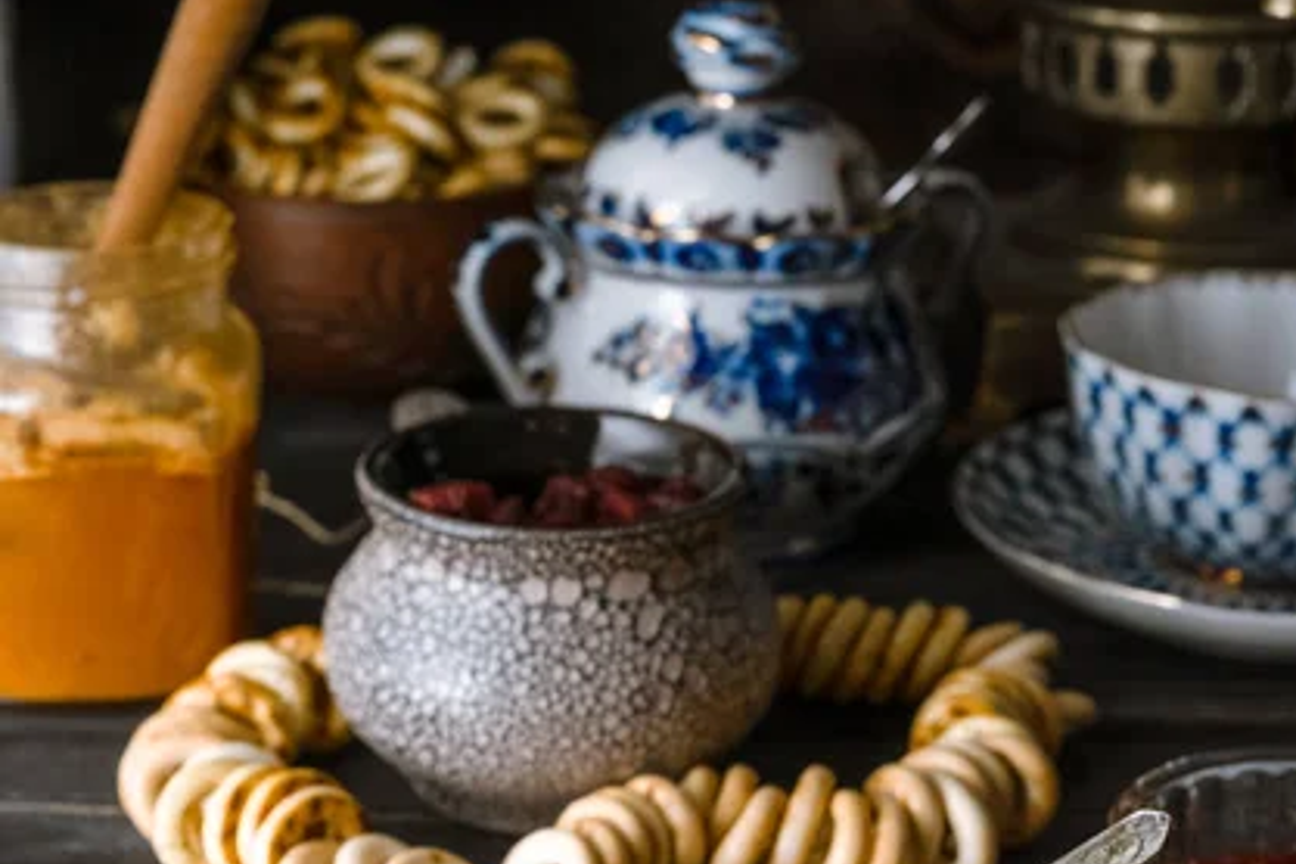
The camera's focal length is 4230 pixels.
In this photo, of the bagel ring garland and the blue and white sugar bowl near (738,284), the one closer to the camera is the bagel ring garland.
The blue and white sugar bowl near (738,284) is approximately 13.0 cm in width.
Along the camera's viewing axis, the lid of ceramic pot near (735,141) is 110.4 cm out.
